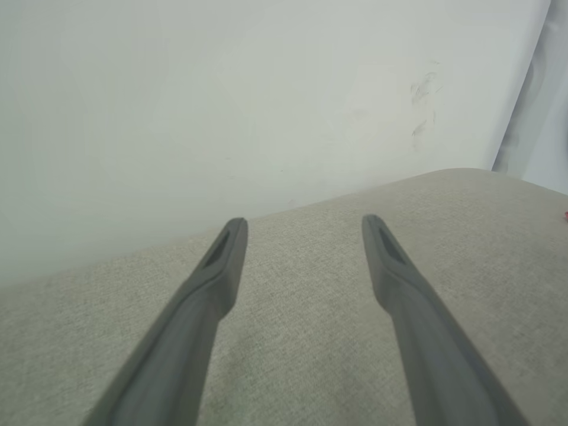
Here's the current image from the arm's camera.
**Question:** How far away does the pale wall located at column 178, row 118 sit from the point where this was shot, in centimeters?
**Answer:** 39.2 cm

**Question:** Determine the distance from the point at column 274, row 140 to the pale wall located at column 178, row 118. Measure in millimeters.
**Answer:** 147 mm

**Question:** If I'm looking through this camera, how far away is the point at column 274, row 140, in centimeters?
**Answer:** 47.6 cm

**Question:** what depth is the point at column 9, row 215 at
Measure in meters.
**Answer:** 0.343 m

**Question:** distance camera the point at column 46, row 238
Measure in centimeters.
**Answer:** 37.1 cm

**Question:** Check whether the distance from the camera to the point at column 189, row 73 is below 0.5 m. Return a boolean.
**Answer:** true

